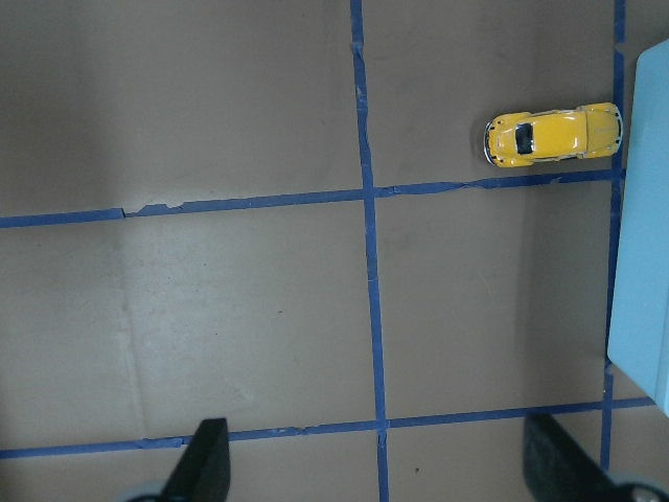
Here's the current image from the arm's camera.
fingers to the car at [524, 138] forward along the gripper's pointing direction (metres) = 0.279
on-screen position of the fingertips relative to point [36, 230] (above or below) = below
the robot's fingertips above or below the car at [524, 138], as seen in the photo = below
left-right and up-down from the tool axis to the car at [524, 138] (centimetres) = right by 15.0 / up by 12.6
